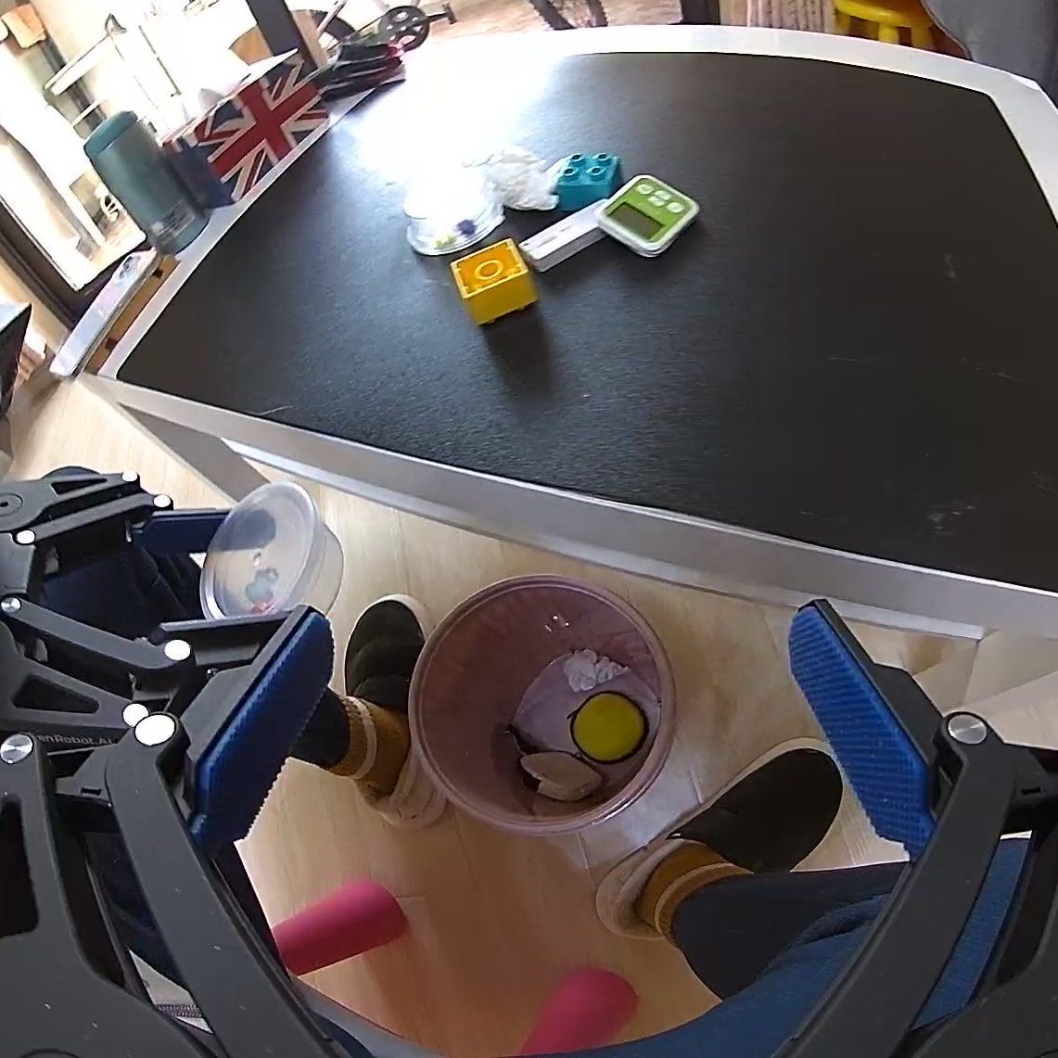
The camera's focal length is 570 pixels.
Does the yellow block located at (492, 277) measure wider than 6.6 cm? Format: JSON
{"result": false}

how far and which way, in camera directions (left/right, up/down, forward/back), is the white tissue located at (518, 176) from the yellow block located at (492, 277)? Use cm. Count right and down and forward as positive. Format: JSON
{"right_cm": 0.8, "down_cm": -7.6, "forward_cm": 4.1}

